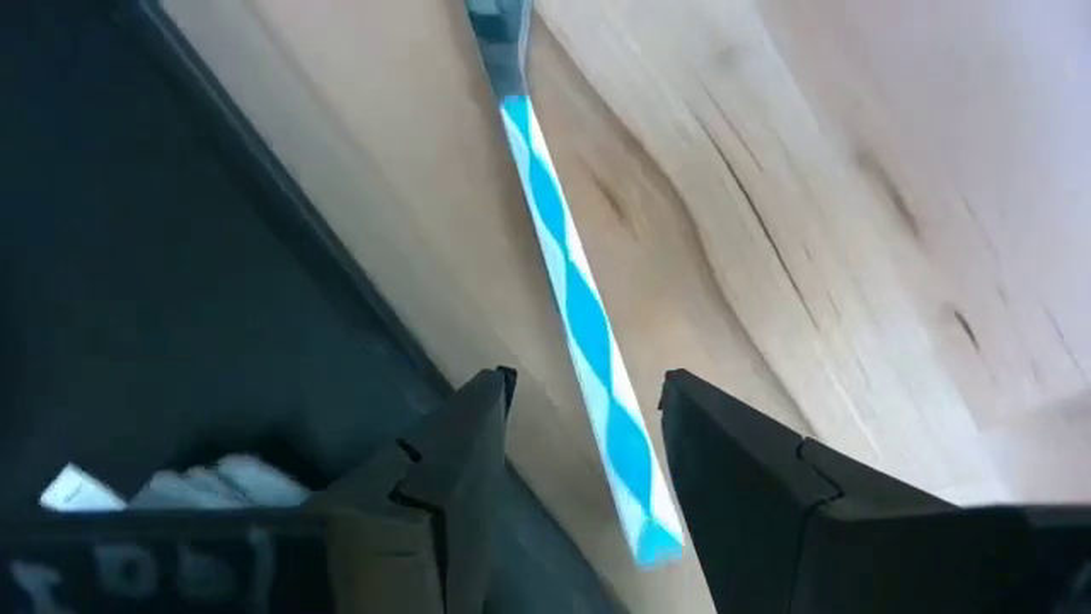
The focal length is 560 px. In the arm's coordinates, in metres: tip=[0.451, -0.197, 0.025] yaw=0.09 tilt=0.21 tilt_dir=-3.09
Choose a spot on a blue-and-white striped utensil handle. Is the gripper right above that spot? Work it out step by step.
Blue-and-white striped utensil handle: pixel (580, 324)
Where the gripper would land: (607, 353)
Offset right in the picture ~ -0.006 m
Offset up in the picture ~ 0.007 m
Picture right, in the arm's axes = (cos(yaw), sin(yaw)) = (cos(0.09), sin(0.09)) = (0.996, 0.090)
Picture up, in the arm's axes = (-sin(yaw), cos(yaw)) = (-0.090, 0.996)
Move = offset right * picture right + offset up * picture up = -0.006 * (0.996, 0.090) + 0.007 * (-0.090, 0.996) = (-0.007, 0.006) m
Target = tip + move = (0.451, -0.197) + (-0.007, 0.006) = (0.444, -0.191) m
Distance to move = sqrt((-0.007)**2 + 0.006**2) = 0.009 m
Lined up (within 0.02 m)? 0.009 < 0.02, so yes
